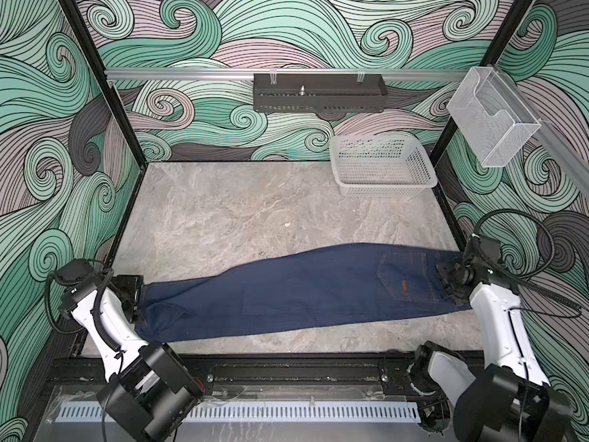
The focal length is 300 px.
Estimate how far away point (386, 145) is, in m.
1.226
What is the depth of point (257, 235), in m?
1.028
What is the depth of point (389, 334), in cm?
82.4
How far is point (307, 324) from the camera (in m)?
0.838
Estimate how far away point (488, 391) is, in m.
0.400
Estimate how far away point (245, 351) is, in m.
0.795
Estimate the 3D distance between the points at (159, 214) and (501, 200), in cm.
110.6
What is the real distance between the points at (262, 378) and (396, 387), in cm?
32.5
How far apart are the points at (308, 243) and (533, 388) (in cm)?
65.4
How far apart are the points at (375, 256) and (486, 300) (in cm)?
42.9
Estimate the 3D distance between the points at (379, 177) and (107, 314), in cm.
101.5
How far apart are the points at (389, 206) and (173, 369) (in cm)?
90.8
